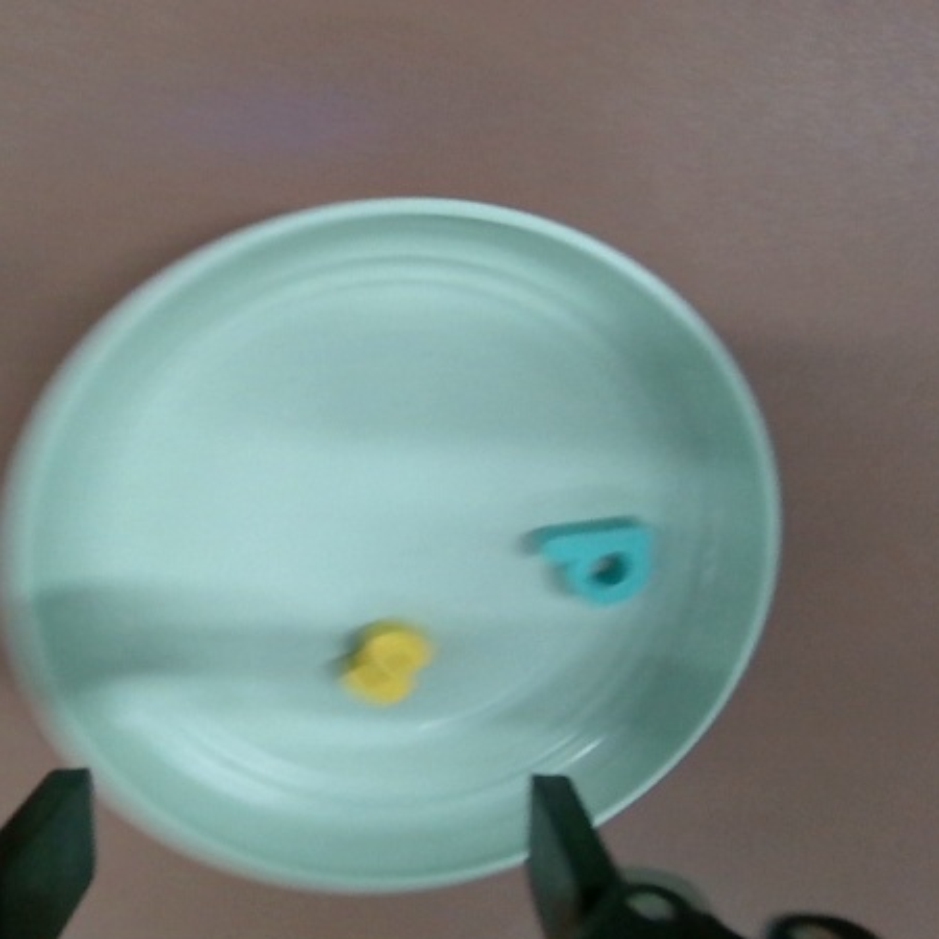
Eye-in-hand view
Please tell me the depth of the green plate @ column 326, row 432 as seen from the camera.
21.0 centimetres.
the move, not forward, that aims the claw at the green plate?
Right: 0.0 centimetres; up: 7.2 centimetres.
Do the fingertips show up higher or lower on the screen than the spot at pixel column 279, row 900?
Higher.
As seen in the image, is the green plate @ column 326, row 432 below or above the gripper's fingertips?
Above.
